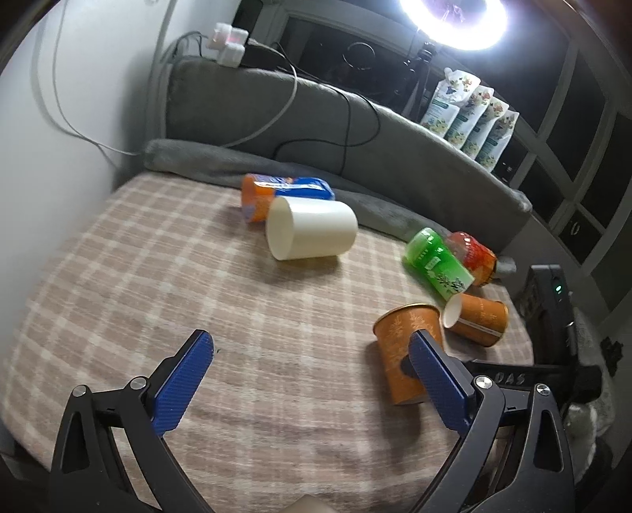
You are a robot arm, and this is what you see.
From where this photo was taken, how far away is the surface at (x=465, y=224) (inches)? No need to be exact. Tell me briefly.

Estimated at 18 in.

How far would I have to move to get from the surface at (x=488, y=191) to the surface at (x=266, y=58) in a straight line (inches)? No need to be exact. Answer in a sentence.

The distance is about 20 in.

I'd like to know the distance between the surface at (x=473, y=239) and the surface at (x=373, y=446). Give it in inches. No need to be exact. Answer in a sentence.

I get 14 in.

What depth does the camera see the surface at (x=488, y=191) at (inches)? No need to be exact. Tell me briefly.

Roughly 16 in from the viewpoint.

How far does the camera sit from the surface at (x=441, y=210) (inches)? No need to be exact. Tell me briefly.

17 in or so.

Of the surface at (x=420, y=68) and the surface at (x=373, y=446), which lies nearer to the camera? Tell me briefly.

Looks like the surface at (x=373, y=446).

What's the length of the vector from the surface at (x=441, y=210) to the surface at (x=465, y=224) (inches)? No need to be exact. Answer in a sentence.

My estimate is 3 in.

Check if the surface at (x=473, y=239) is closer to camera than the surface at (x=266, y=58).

no

